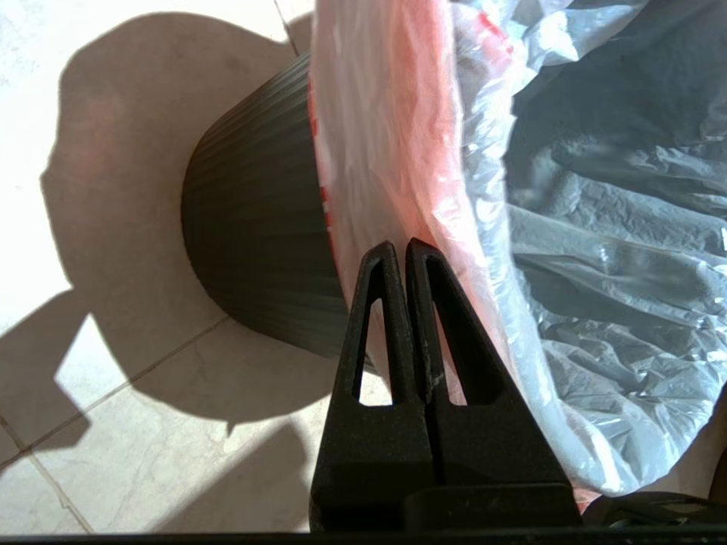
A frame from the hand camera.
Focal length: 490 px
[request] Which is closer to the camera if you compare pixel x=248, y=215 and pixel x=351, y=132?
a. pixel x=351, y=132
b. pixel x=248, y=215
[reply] a
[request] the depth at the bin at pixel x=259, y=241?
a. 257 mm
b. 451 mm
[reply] a
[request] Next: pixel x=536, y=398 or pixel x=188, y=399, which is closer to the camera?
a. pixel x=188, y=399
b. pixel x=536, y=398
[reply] b
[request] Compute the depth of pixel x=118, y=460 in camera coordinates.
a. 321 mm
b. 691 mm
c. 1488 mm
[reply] a
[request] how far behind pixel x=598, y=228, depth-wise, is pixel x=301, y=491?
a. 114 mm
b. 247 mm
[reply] a
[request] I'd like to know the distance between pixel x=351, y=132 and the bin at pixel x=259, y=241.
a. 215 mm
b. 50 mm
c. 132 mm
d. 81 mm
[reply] c
